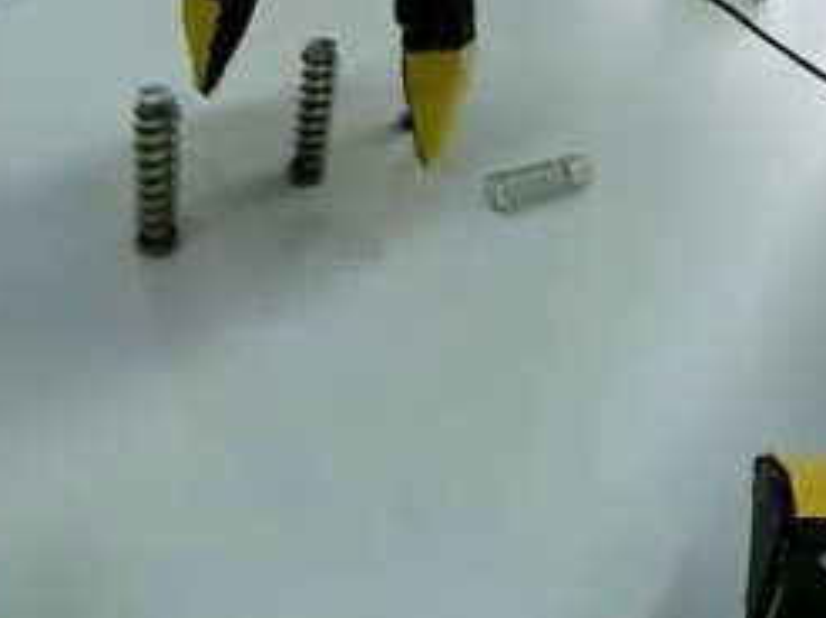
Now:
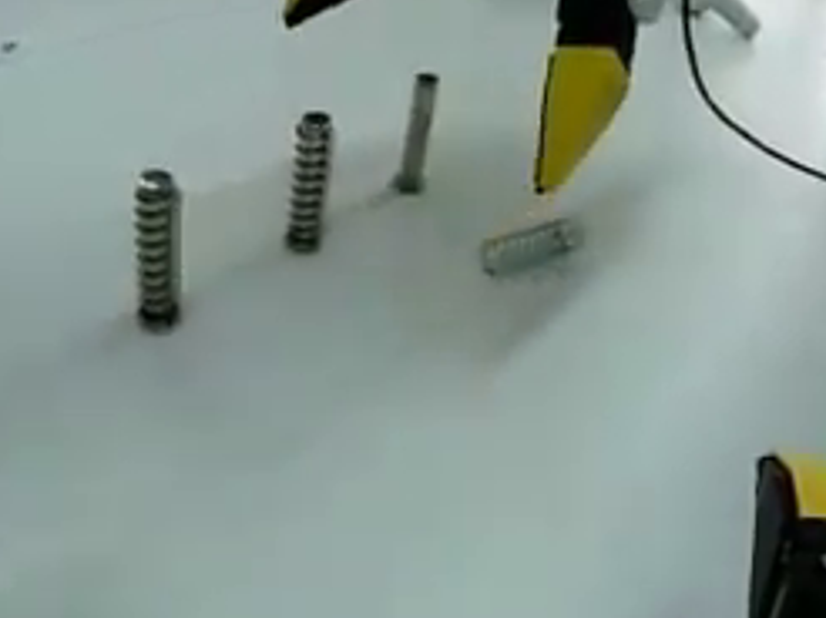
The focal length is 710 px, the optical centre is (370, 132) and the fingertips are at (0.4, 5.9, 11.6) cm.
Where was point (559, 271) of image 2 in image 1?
[568, 210]
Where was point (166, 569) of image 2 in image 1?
[162, 507]
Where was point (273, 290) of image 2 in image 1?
[277, 223]
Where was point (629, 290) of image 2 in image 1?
[640, 234]
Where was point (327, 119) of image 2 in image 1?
[332, 44]
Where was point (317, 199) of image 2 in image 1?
[322, 128]
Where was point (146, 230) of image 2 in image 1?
[144, 148]
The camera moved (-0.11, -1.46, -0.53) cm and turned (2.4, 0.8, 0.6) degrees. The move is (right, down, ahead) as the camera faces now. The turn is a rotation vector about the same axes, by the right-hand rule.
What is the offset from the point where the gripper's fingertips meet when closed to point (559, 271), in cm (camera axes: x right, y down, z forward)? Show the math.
Match in image 1: (568, 210)
Lens distortion: too large to triangulate
Estimated depth ≈ 29.9 cm
Right of the camera ≈ 8.3 cm
Down from the camera ≈ 6.1 cm
From the fingertips = (right, down, depth) - fingertips = (8.3, 6.1, 29.9) - (0.4, 5.9, 11.6) = (7.9, 0.2, 18.3) cm
Would closing now pinch that exact spot? no
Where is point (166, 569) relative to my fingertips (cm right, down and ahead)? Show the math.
Match in image 1: (162, 507)
Lens distortion: too large to triangulate
Estimated depth ≈ 15.2 cm
Right of the camera ≈ -5.2 cm
Down from the camera ≈ 11.2 cm
From the fingertips = (right, down, depth) - fingertips = (-5.2, 11.2, 15.2) - (0.4, 5.9, 11.6) = (-5.6, 5.3, 3.6) cm
Would closing now pinch that exact spot? no
